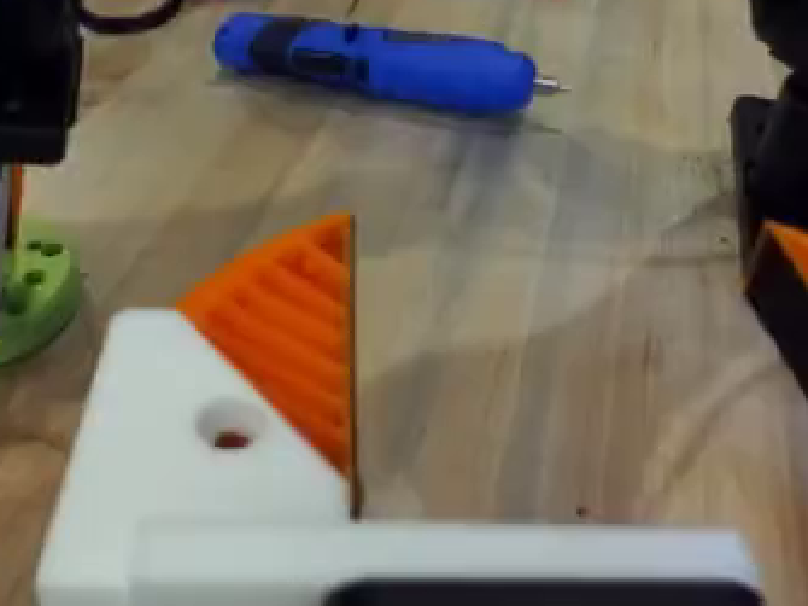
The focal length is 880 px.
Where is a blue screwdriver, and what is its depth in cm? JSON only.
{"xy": [459, 73], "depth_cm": 52.9}
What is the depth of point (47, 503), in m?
0.322
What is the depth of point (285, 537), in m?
0.109
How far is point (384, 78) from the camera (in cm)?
54.1
